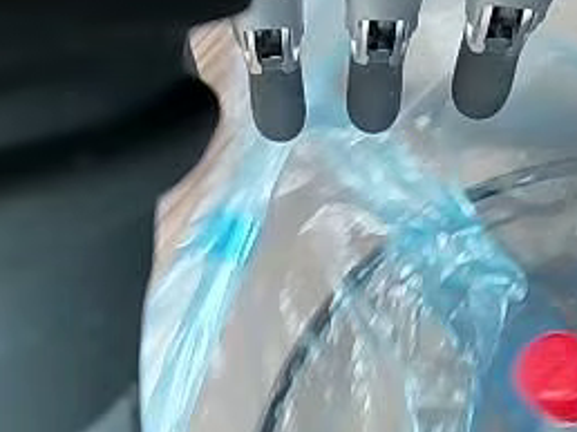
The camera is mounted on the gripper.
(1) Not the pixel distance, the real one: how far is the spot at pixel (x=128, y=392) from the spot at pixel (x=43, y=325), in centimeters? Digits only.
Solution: 1.5
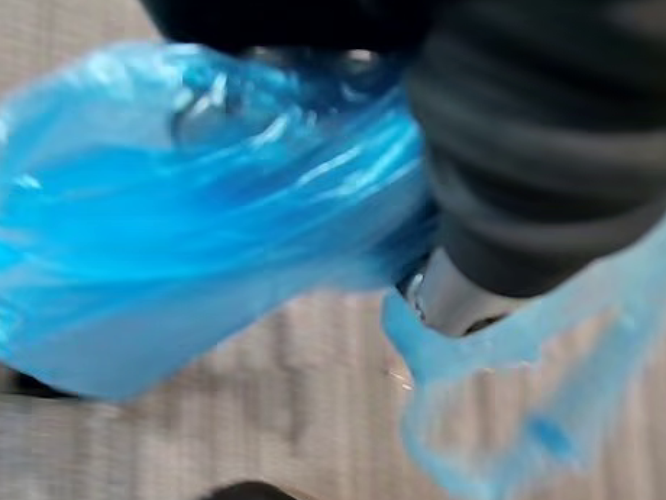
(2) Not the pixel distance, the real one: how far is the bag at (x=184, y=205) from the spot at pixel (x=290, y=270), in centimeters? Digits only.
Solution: 2.6
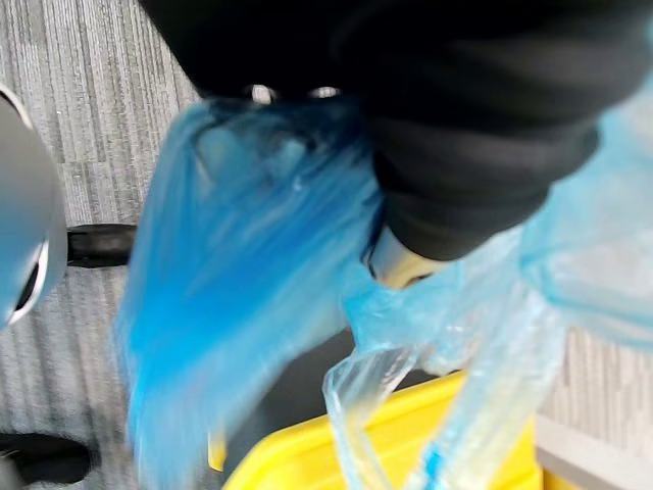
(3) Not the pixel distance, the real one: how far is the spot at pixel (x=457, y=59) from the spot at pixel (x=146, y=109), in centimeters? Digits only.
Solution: 65.8
